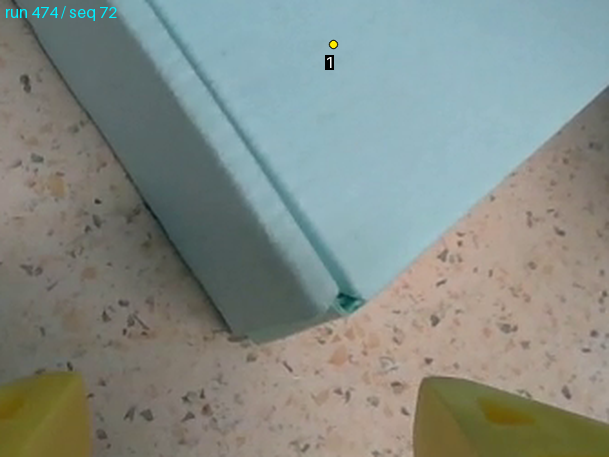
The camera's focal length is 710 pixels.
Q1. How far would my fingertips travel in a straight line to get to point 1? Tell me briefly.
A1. Straight-line range from the fingertips to point 1: 7.5 centimeters.

